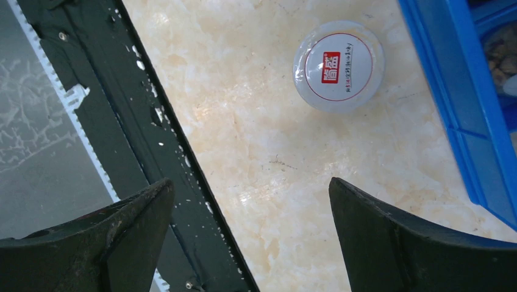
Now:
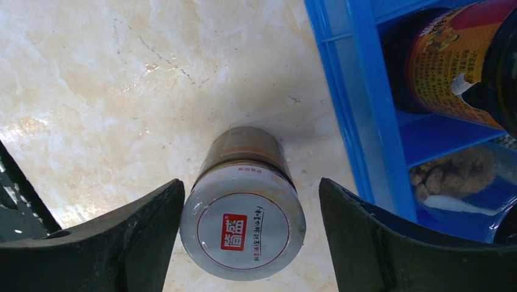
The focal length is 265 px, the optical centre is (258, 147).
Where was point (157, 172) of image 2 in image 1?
[259, 89]
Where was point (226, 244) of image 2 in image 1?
[325, 78]
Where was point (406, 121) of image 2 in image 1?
[476, 18]
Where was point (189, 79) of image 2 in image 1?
[284, 10]
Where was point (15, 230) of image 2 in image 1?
[159, 143]
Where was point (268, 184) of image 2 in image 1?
[355, 27]
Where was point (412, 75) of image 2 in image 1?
out of view
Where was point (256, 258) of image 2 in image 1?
[347, 90]
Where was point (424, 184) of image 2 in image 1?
[499, 67]
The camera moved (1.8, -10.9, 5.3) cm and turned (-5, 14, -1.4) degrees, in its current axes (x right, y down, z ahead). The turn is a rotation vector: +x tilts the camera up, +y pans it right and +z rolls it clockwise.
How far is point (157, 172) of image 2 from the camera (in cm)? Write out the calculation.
In image 1: (259, 89)
Lens distortion: small
Without the rotation = (259, 89) rotated by (5, -14, 1.4) degrees = (194, 61)
Parallax in y = 61 - 172 = -111 px
Pixels from centre = 61 - 147 = -86 px
Depth = (focal length * move down - pixels from centre * move ahead) / parallax = (265 * (-10.9) - (-86) * 5.3) / (-111) = (-2888.5 - (-455.8)) / (-111) = -2432.7 / (-111) = 21.9 cm
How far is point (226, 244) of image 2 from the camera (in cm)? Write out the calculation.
In image 1: (325, 78)
Lens distortion: small
Without the rotation = (325, 78) rotated by (5, -14, 1.4) degrees = (262, 56)
Parallax in y = 56 - 244 = -188 px
Pixels from centre = 56 - 147 = -91 px
Depth = (focal length * move down - pixels from centre * move ahead) / parallax = (265 * (-10.9) - (-91) * 5.3) / (-188) = (-2888.5 - (-482.3)) / (-188) = -2406.2 / (-188) = 12.8 cm
